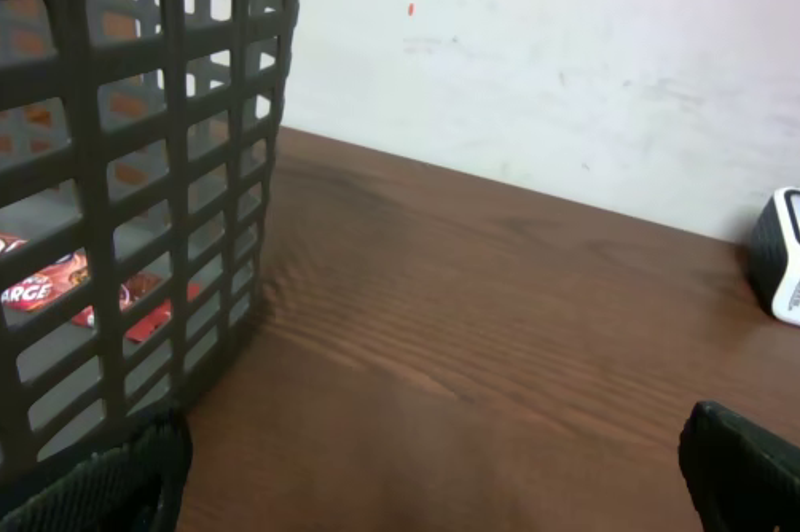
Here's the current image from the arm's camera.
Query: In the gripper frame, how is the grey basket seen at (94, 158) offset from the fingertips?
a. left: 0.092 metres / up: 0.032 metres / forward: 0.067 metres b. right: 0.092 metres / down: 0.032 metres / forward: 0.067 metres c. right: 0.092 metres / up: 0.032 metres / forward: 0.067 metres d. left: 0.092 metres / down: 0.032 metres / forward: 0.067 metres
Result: a
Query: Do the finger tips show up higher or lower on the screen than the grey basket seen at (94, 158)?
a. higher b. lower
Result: b
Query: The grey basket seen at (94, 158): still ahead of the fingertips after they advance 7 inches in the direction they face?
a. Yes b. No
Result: b
